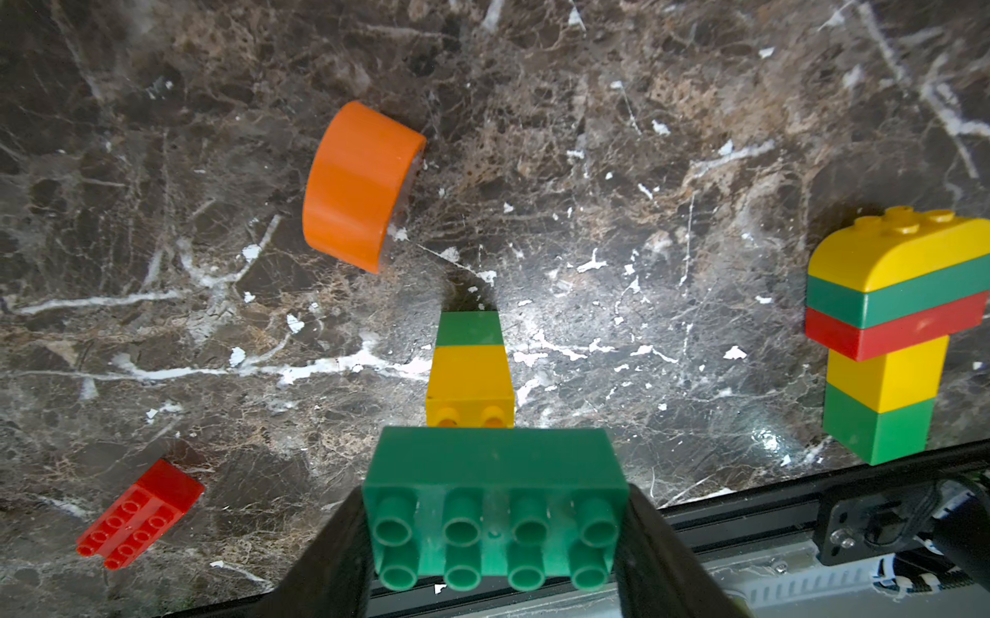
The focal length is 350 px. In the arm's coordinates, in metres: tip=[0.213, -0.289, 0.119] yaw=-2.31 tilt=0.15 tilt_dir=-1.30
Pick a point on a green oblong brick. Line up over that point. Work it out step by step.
Green oblong brick: pixel (492, 503)
Where the gripper would land: (491, 505)
Offset right in the picture: about 0.000 m
Offset up in the picture: about 0.012 m
Picture right, in the arm's axes = (cos(yaw), sin(yaw)) = (cos(-2.31), sin(-2.31)) = (-0.674, -0.739)
Picture up, in the arm's axes = (-sin(yaw), cos(yaw)) = (0.739, -0.674)
Move = offset right * picture right + offset up * picture up = 0.000 * (-0.674, -0.739) + 0.012 * (0.739, -0.674) = (0.009, -0.008) m
Goal = tip + move = (0.213, -0.289) + (0.009, -0.008) = (0.222, -0.297) m
Length of the move = sqrt(0.009^2 + (-0.008)^2) = 0.012 m
Lined up before the move (within 0.02 m)? 0.012 < 0.02, so yes
